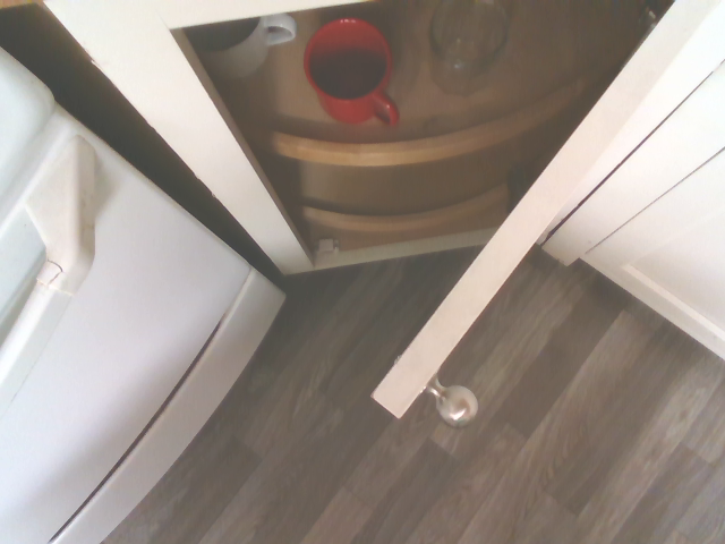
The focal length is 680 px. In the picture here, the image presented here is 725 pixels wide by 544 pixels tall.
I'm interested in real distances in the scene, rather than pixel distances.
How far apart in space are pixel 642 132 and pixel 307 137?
0.35m

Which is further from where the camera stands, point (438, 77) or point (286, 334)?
point (286, 334)

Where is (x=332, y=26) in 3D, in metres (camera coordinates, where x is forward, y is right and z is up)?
(0.695, -0.032, 0.241)

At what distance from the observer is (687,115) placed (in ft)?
2.07

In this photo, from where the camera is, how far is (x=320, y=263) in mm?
1098

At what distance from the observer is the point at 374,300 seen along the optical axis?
1.17m

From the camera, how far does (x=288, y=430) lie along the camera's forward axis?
1143 mm

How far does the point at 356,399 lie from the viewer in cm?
115.0

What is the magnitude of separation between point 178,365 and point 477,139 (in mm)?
432

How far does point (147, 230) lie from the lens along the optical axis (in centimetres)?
58.7

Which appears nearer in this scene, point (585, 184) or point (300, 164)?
point (585, 184)

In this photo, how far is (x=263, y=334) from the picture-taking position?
1.06 metres

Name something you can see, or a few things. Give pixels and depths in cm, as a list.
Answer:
- red mug (348, 70): 76.9 cm

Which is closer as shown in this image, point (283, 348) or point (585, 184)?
point (585, 184)

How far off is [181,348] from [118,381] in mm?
105

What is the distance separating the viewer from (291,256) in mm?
983

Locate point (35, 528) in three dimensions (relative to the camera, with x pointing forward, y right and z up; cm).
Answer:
(72.9, -34.5, -27.6)

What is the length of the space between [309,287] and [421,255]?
0.20 metres
